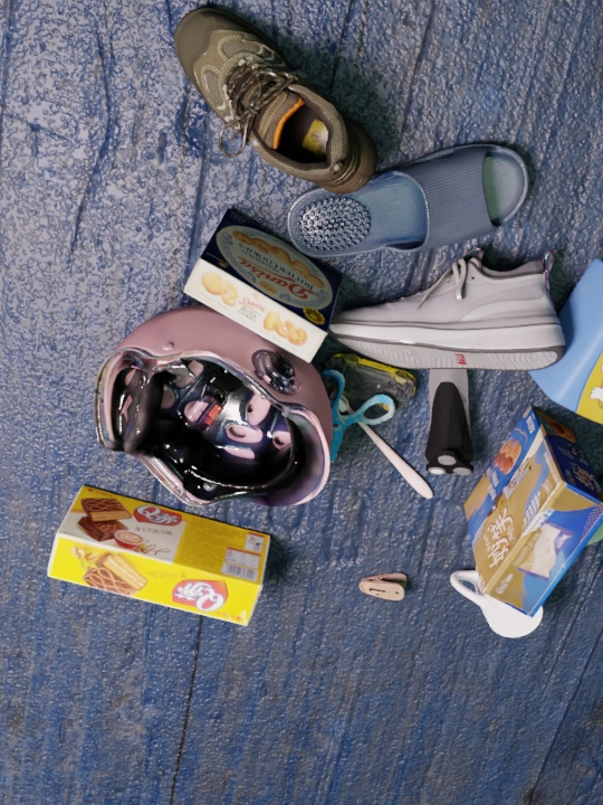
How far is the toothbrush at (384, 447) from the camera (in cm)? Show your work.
Edges: (337, 402), (431, 497)
Actual size parallel to the image plane: about 15.8 cm
Size in the image = sqrt((431 - 337)^2 + (497 - 402)^2) = 134 px
Focal length: about 1020 px
Distance = focal length * actual size / size in the image = 1020 * 15.8 / 134 = 120.3 cm
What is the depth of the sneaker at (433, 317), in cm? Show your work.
Edges: (329, 329), (564, 334)
Actual size parallel to the image plane: about 25.5 cm
Size in the image = sqrt((564 - 329)^2 + (334 - 329)^2) = 235 px
Distance = focal length * actual size / size in the image = 1020 * 25.5 / 235 = 110.7 cm
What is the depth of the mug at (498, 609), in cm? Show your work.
Edges: (449, 577), (537, 627)
Actual size parallel to the image plane: about 12.4 cm
Size in the image = sqrt((537 - 449)^2 + (627 - 577)^2) = 101 px
Distance = focal length * actual size / size in the image = 1020 * 12.4 / 101 = 125.2 cm
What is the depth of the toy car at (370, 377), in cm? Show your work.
Edges: (324, 366), (414, 395)
Actual size parallel to the image plane: about 10.8 cm
Size in the image = sqrt((414 - 324)^2 + (395 - 366)^2) = 95 px
Distance = focal length * actual size / size in the image = 1020 * 10.8 / 95 = 116.0 cm
